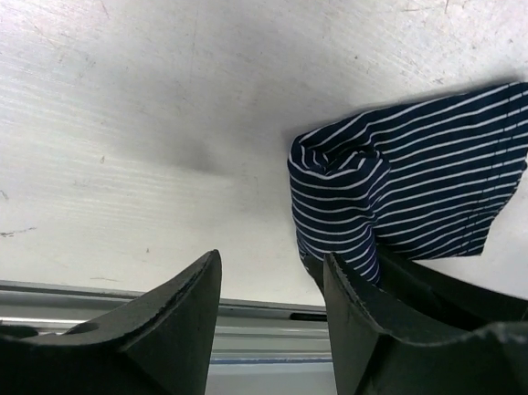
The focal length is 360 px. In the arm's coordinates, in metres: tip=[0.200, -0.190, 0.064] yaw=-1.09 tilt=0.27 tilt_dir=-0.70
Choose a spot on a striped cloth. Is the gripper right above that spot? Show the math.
Striped cloth: pixel (414, 178)
Where the gripper would land: (252, 179)
Offset right in the image ~ 0.090 m
Offset up in the image ~ -0.010 m
Image right, in the arm's axes = (cos(yaw), sin(yaw)) = (cos(-1.09), sin(-1.09)) = (0.462, -0.887)
Image up, in the arm's axes = (-sin(yaw), cos(yaw)) = (0.887, 0.462)
Move = offset right * image right + offset up * image up = 0.090 * (0.462, -0.887) + (-0.010) * (0.887, 0.462) = (0.033, -0.084) m
New position = tip + move = (0.200, -0.190) + (0.033, -0.084) = (0.233, -0.274) m
Length of the move = sqrt(0.033**2 + (-0.084)**2) = 0.090 m
Lined up (within 0.02 m)? 0.090 >= 0.02, so no
